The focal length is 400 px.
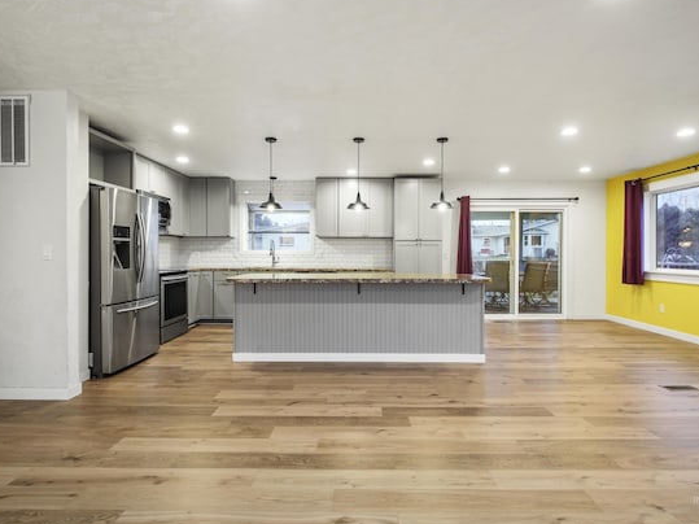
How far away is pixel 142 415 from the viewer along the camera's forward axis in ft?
9.24

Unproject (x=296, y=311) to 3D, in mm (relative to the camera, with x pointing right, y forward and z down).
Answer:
(-561, 4203, 527)

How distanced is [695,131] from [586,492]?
3995 millimetres

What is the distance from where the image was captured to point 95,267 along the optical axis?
11.8ft

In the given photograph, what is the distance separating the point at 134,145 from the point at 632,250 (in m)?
6.90

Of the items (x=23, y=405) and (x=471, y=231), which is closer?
(x=23, y=405)

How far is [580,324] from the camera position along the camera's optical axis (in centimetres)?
625

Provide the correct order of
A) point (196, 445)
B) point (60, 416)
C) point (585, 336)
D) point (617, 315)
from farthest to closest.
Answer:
point (617, 315), point (585, 336), point (60, 416), point (196, 445)

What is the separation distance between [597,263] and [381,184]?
394 cm

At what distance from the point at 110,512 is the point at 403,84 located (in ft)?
9.93

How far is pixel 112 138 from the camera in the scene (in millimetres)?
4270

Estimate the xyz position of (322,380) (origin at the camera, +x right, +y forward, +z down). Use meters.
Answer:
(-0.24, 3.57, 1.07)

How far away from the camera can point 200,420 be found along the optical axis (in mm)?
2728

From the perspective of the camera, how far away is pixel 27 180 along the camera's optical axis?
10.2 feet

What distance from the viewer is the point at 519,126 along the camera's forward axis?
382 centimetres

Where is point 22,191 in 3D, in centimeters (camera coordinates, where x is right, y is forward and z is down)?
(-255, 312, -55)

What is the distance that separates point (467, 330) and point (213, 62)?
3309 millimetres

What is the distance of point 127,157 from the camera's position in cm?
454

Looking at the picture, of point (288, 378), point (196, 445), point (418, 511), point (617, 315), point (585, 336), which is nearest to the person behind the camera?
point (418, 511)

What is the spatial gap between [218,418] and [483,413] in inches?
73.4

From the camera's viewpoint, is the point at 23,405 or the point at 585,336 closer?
the point at 23,405

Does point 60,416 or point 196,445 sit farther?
point 60,416

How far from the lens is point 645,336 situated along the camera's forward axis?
536cm
